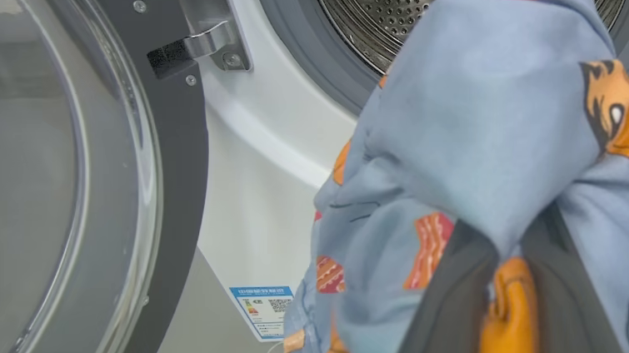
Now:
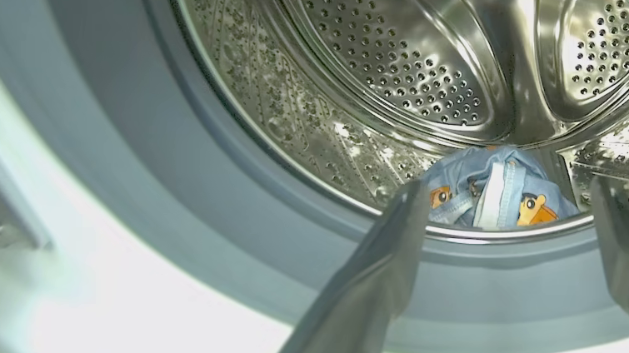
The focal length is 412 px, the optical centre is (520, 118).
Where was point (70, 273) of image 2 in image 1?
[255, 83]
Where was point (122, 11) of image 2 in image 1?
out of view
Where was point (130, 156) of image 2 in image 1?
[301, 19]
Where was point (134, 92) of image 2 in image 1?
out of view
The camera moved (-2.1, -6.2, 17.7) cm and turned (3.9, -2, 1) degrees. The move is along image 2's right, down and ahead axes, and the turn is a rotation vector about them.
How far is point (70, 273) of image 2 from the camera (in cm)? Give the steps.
Match in image 1: (255, 83)
Lens distortion: too large to triangulate
Depth by eye ≈ 15.1 cm
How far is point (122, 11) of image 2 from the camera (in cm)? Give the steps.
Match in image 1: out of view, so can't triangulate
Depth by eye ≈ 13.4 cm
